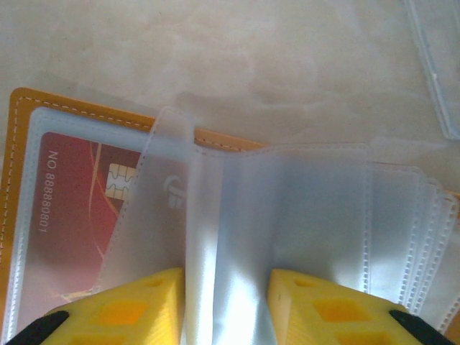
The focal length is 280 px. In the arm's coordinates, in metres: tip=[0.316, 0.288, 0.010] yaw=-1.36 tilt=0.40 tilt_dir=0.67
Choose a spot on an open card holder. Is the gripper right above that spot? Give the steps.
Open card holder: pixel (20, 159)
Going straight down, the gripper lands at: (232, 282)
Error right in the image ≈ -0.070 m
Error up in the image ≈ 0.042 m
Image right, in the arm's axes = (cos(yaw), sin(yaw)) = (cos(-1.36), sin(-1.36)) = (0.209, -0.978)
Image up, in the arm's axes = (-sin(yaw), cos(yaw)) = (0.978, 0.209)
Move = error right × image right + error up × image up = -0.070 × (0.209, -0.978) + 0.042 × (0.978, 0.209) = (0.026, 0.077) m
New position = tip + move = (0.316, 0.288) + (0.026, 0.077) = (0.342, 0.365) m
Length of the move = √(0.026² + 0.077²) = 0.081 m
Lined up (within 0.02 m)? 0.081 ≥ 0.02, so no
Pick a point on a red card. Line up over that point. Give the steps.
Red card: pixel (79, 208)
Going straight down, the gripper lands at: (232, 282)
Error right in the image ≈ -0.049 m
Error up in the image ≈ 0.026 m
Image right, in the arm's axes = (cos(yaw), sin(yaw)) = (cos(-1.36), sin(-1.36)) = (0.209, -0.978)
Image up, in the arm's axes = (-sin(yaw), cos(yaw)) = (0.978, 0.209)
Move = error right × image right + error up × image up = -0.049 × (0.209, -0.978) + 0.026 × (0.978, 0.209) = (0.015, 0.053) m
New position = tip + move = (0.316, 0.288) + (0.015, 0.053) = (0.331, 0.341) m
Length of the move = √(0.015² + 0.053²) = 0.055 m
Lined up already (within 0.02 m)? 0.055 ≥ 0.02, so no
